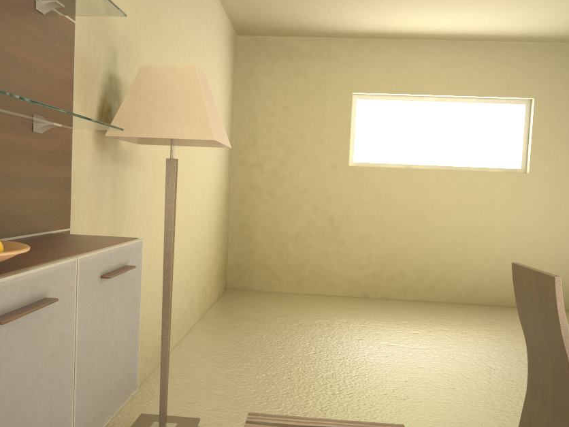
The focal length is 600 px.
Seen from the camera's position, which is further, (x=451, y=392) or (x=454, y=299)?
(x=454, y=299)

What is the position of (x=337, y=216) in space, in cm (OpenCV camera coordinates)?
(62, 4, 709)

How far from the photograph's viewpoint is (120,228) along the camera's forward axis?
3132 mm

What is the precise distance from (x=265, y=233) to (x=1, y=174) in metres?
5.37

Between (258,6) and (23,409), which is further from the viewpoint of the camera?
(258,6)

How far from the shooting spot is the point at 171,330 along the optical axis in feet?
14.5

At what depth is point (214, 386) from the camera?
3.71 m

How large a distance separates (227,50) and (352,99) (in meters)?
1.62

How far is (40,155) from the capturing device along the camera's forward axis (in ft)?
6.86

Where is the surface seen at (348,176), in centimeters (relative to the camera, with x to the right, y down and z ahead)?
(74, -43, 707)

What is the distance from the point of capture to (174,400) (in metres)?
3.43

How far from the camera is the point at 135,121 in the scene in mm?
2674

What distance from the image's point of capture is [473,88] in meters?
6.96

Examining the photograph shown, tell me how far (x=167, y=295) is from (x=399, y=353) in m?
2.45

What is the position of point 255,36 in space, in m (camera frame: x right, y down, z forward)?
(-0.34, -2.06, 7.06)

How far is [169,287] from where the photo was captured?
2.90 metres

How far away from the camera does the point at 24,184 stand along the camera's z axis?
1.99 metres

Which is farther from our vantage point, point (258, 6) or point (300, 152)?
point (300, 152)

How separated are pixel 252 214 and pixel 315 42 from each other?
2.12 metres

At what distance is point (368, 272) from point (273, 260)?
1127 mm

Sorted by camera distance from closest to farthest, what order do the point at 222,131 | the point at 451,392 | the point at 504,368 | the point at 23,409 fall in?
the point at 23,409, the point at 222,131, the point at 451,392, the point at 504,368

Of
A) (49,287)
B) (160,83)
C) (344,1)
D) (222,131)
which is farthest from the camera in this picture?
(344,1)

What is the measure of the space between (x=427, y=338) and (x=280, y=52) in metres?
3.69
